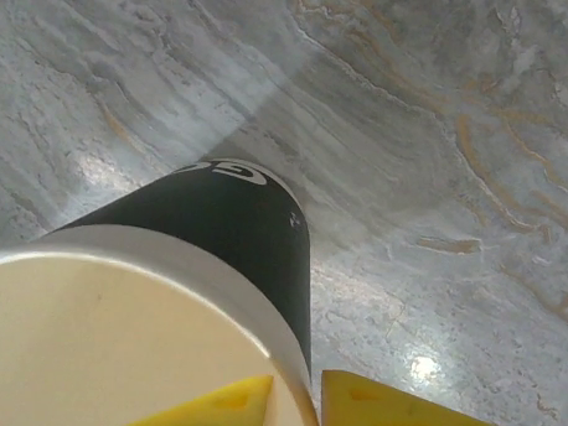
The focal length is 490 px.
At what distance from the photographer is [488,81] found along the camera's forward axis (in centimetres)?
16.5

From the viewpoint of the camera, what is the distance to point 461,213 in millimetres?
183

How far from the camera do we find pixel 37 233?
0.213 m

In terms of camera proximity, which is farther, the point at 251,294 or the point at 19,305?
the point at 19,305

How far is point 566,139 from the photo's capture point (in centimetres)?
16.8

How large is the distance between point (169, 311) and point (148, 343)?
0.012m

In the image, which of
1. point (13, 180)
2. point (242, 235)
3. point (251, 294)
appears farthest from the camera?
point (13, 180)

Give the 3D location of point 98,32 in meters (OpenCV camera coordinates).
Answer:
(-0.068, -0.067, 0.179)

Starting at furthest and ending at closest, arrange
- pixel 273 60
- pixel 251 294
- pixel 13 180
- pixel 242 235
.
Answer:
1. pixel 13 180
2. pixel 273 60
3. pixel 242 235
4. pixel 251 294

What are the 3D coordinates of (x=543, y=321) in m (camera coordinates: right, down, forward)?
(0.105, 0.044, 0.193)

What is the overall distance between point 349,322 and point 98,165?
123mm

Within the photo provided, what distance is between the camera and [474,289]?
19.2cm

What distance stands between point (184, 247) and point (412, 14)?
0.393 feet

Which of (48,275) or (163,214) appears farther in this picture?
(48,275)

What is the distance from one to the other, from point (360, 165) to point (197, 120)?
0.210 ft

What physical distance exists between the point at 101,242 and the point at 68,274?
57 mm

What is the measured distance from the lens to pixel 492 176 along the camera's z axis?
0.578 ft

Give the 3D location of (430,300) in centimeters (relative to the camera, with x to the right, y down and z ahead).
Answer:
(6.0, 3.6, 19.7)

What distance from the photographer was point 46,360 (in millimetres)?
127

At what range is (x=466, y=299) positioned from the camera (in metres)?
0.194

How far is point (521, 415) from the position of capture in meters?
0.210

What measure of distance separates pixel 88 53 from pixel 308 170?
9.3cm
